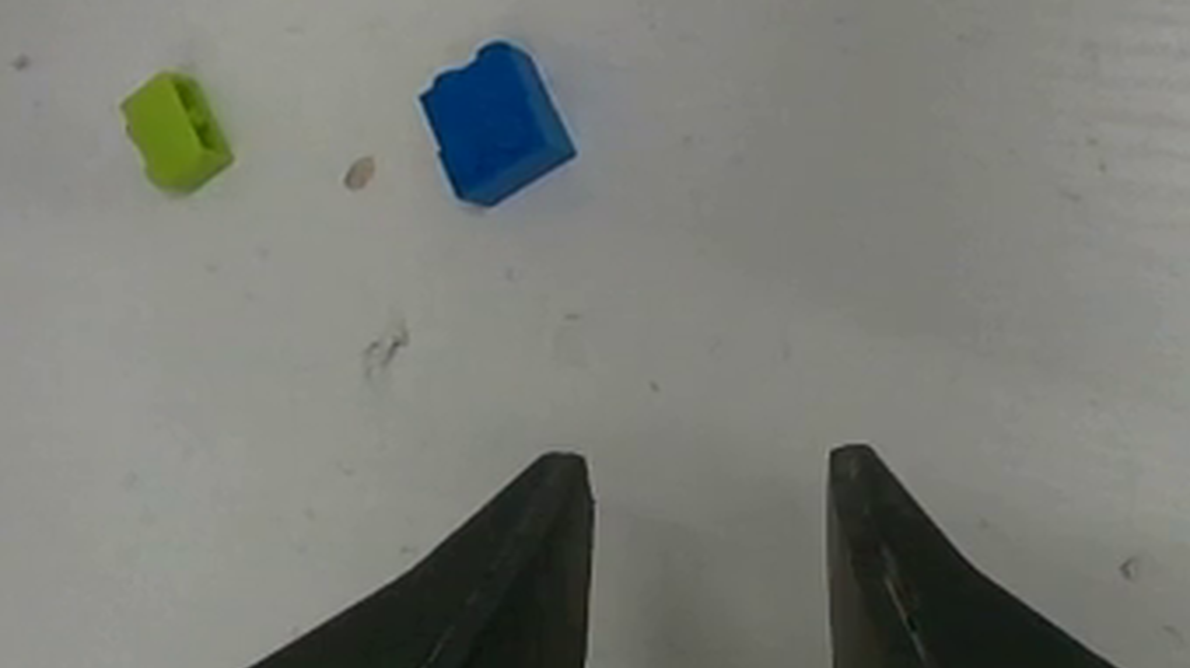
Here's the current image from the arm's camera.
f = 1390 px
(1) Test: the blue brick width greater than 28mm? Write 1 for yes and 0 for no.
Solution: 0
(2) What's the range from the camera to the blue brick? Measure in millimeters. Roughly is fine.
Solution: Somewhere near 194mm.
